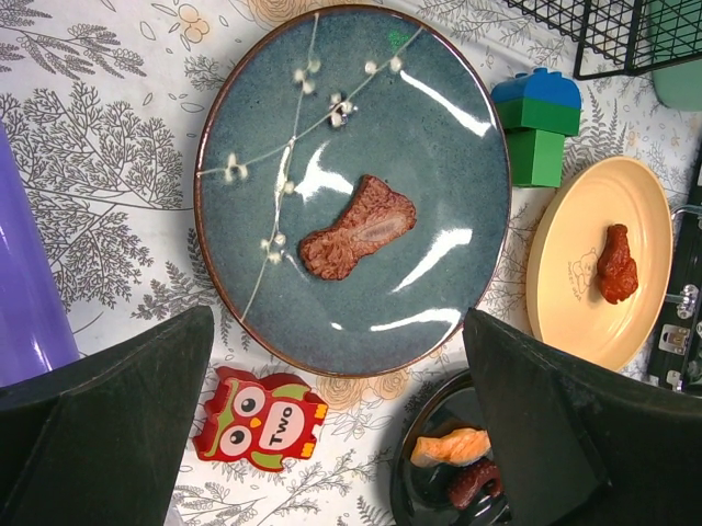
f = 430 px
Query: The purple plastic cylinder is on the left or the right of the end effector? Reply in plain English.
Result: To reach the purple plastic cylinder, the hand has to go left.
Query: How far should the end effector advance along its axis to be level with the purple plastic cylinder, in mm? Reply in plain English.
Result: To be level with the purple plastic cylinder, the gripper must still advance 7 millimeters.
